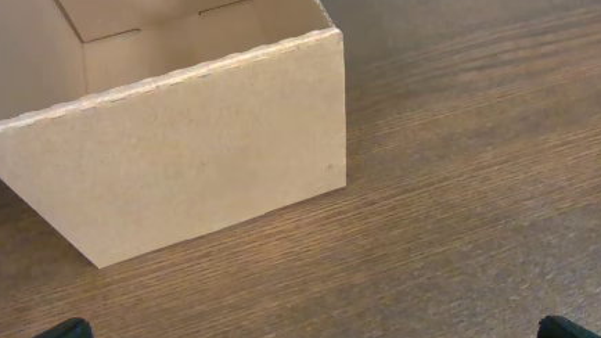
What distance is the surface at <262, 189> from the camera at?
Approx. 219 millimeters
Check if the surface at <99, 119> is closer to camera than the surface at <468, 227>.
Yes
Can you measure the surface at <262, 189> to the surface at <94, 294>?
Approx. 94 millimeters
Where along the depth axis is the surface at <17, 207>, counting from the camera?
Approx. 251 millimeters
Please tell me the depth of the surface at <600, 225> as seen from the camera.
Approx. 218 millimeters
